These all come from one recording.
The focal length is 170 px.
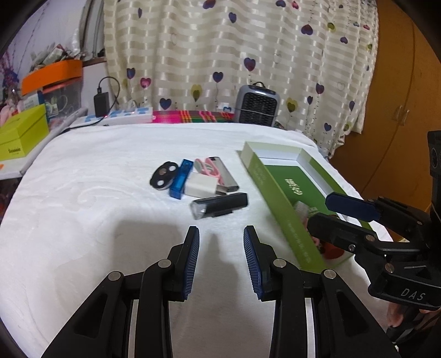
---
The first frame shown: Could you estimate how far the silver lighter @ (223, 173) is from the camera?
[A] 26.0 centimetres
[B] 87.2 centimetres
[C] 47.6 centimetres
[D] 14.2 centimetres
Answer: [A]
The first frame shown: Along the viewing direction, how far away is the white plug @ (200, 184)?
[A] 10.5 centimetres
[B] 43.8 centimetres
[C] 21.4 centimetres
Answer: [C]
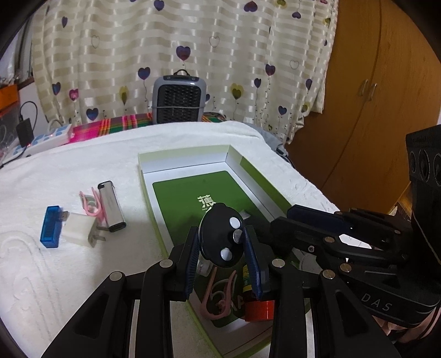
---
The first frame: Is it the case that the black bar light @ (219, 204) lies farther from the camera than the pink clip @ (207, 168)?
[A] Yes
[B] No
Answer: [B]
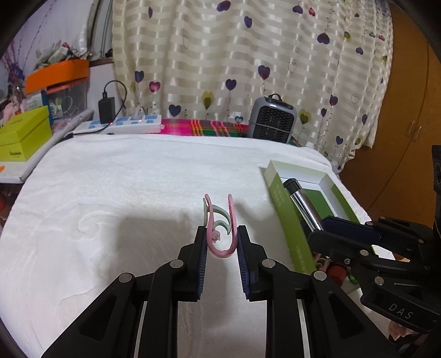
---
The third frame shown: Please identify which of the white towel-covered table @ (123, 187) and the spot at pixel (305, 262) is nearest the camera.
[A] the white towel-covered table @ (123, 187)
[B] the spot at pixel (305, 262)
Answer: [B]
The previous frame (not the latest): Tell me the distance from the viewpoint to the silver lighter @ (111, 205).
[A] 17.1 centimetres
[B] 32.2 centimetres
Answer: [A]
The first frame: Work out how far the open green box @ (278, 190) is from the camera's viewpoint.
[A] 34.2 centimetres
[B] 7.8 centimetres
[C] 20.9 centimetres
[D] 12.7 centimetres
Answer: [C]
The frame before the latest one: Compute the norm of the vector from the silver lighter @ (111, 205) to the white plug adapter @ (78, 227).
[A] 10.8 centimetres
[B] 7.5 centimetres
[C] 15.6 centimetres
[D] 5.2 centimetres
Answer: [D]
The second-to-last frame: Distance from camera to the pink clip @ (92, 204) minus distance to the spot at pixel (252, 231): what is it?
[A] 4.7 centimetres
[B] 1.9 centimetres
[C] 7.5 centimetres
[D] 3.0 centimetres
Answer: [A]
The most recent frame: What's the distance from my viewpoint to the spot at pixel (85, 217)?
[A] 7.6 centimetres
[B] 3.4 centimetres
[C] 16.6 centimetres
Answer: [C]
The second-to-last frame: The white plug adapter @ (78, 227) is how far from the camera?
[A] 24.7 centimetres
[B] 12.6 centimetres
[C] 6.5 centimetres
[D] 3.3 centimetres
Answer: [B]
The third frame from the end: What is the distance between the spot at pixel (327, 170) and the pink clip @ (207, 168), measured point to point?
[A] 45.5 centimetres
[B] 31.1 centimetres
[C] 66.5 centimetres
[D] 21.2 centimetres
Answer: [B]
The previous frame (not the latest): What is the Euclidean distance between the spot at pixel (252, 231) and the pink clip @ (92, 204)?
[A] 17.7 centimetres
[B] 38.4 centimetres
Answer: [A]
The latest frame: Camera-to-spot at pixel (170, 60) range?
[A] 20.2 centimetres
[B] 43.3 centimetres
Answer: [B]
